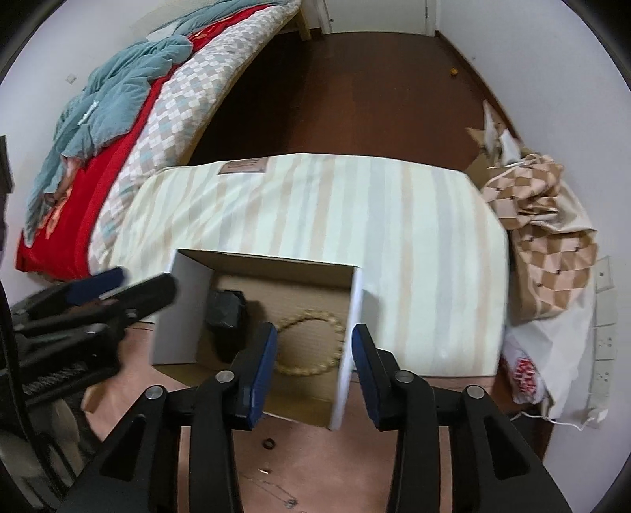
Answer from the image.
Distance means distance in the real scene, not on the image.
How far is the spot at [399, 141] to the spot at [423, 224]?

Approx. 763 mm

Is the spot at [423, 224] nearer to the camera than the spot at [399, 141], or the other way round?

The spot at [423, 224]

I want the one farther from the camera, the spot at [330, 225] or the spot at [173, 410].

The spot at [330, 225]

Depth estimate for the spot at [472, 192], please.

Approx. 226 mm

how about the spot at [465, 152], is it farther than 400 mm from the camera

Yes

